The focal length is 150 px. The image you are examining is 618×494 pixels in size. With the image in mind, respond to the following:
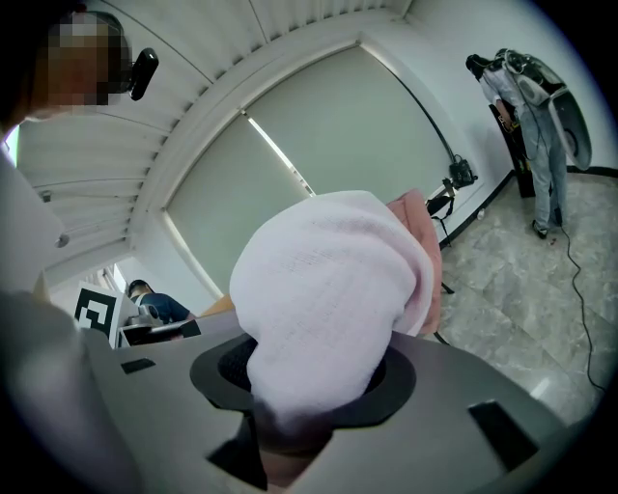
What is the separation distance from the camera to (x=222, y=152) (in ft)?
4.420

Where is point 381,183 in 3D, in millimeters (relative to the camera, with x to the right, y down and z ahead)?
(755, -639, 1323)

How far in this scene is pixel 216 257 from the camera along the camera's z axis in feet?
5.438

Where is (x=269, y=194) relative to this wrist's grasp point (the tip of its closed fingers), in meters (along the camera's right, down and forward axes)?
(-0.385, -0.596, 1.336)

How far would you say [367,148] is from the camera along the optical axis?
1238mm

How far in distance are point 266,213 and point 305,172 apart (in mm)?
591

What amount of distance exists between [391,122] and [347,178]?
84.1 centimetres

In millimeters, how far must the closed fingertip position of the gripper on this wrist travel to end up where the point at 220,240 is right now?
1824

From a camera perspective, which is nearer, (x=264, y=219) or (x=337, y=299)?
(x=337, y=299)

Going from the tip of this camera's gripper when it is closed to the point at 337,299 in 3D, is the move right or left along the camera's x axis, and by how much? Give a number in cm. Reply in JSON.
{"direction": "right", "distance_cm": 2.1}

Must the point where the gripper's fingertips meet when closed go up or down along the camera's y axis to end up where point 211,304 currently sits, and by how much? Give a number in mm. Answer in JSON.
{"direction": "down", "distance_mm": 713}

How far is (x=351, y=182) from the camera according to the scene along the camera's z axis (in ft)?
4.386

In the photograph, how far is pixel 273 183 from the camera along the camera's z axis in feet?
4.637

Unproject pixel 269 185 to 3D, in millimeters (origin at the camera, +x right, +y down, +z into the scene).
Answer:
(-390, -630, 1420)

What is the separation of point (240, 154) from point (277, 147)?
0.421 m

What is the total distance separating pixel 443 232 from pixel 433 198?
0.386 meters

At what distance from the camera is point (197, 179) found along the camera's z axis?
4.721 ft

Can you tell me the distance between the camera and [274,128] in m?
1.240

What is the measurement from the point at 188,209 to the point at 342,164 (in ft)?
6.241

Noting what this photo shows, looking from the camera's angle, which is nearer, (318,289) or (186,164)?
(318,289)

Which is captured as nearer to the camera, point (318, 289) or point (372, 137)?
point (318, 289)

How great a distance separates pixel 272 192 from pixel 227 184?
55.0cm

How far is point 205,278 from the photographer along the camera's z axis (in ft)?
5.585

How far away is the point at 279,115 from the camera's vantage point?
1.195 metres

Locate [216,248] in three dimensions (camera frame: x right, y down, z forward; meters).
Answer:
(-1.118, 0.024, 1.630)
